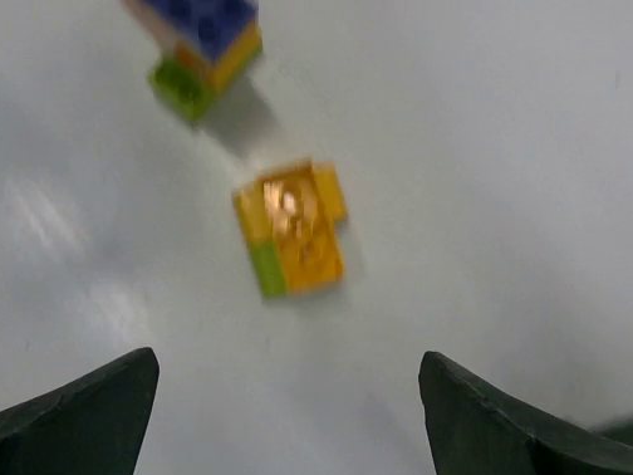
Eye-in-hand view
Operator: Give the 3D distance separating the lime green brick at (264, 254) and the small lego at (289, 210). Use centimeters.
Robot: It's about 3.0 cm.
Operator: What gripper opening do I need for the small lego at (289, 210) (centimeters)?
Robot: Roughly 5.9 cm.
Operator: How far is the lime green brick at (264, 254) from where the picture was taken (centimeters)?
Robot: Maybe 27.4 cm.
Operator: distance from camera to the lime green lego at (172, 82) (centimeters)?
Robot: I'd say 27.1 cm.
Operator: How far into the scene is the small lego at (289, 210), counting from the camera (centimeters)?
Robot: About 25.7 cm.
